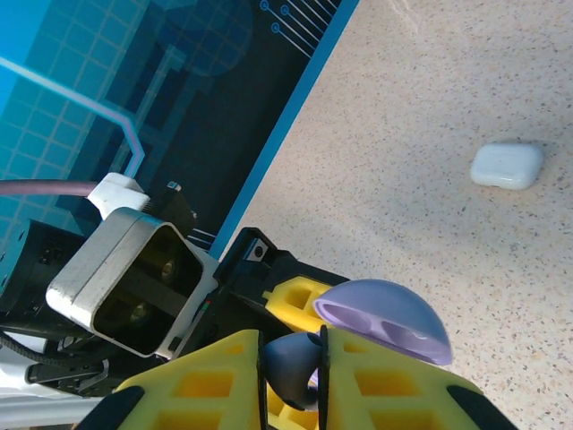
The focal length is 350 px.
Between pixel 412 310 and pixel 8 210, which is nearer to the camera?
pixel 412 310

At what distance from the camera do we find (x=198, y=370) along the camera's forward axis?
0.069m

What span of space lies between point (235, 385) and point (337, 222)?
17.41 inches

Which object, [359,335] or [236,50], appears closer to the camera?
[359,335]

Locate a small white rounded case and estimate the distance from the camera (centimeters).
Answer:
[507,166], 32.9 centimeters

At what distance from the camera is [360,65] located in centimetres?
58.1

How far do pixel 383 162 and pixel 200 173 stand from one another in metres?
0.386

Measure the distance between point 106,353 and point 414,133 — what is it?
1.344ft

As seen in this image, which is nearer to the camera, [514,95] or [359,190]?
[514,95]

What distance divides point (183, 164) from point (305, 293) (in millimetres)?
588

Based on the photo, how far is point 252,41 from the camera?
0.662 metres

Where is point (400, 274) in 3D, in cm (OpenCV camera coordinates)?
(12.8, 6.3, 39.7)

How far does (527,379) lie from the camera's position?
28.0 cm

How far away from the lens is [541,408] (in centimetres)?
26.8

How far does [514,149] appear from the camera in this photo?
33.1cm

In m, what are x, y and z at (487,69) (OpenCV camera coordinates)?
(0.231, -0.173, 0.402)

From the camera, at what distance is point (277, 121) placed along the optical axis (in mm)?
747

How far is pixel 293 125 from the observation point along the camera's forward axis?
673mm
